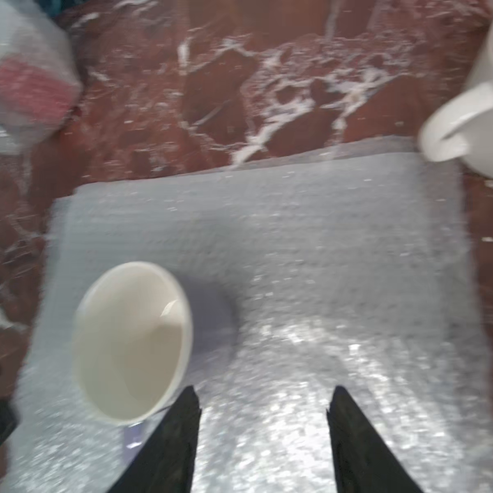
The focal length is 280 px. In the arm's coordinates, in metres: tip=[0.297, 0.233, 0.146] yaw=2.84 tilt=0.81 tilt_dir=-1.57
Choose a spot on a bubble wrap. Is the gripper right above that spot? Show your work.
Bubble wrap: at (333, 245)
Where the gripper would land: (314, 365)
Gap right in the image ≈ 0.021 m
Gap up in the image ≈ 0.088 m
Image right, in the arm's axes = (cos(yaw), sin(yaw)) = (cos(2.84), sin(2.84)) = (-0.955, 0.297)
Image up, in the arm's axes = (-sin(yaw), cos(yaw)) = (-0.297, -0.955)
Move = gap right · image right + gap up · image up = 0.021 · (-0.955, 0.297) + 0.088 · (-0.297, -0.955) = (-0.046, -0.078) m
Goal = tip + move = (0.297, 0.233) + (-0.046, -0.078) = (0.251, 0.155) m
Length of the move = √((-0.046)² + (-0.078)²) = 0.091 m
Lined up (within 0.02 m)? 0.091 ≥ 0.02, so no
